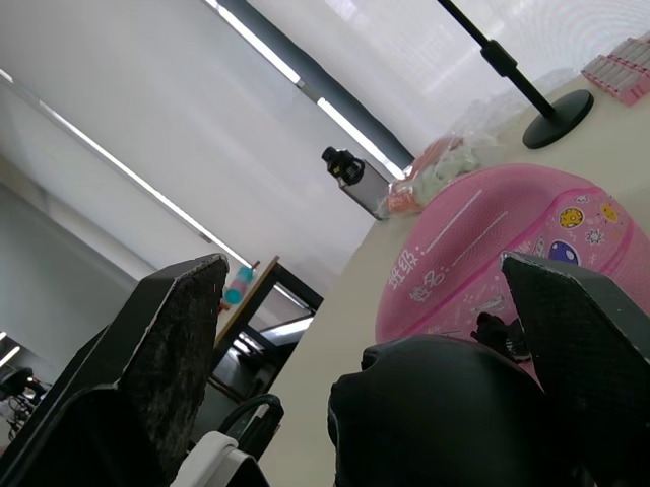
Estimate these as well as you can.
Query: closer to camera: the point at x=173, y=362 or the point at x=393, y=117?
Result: point at x=173, y=362
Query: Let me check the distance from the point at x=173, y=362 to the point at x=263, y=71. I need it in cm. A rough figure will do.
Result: 113
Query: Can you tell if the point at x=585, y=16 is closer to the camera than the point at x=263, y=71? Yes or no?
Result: yes
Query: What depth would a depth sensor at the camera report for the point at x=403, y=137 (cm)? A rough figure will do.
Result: 98
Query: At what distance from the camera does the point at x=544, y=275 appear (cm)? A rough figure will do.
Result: 8
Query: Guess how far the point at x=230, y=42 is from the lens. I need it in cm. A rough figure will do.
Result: 107
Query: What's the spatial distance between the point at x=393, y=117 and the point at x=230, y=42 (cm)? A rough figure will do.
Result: 50
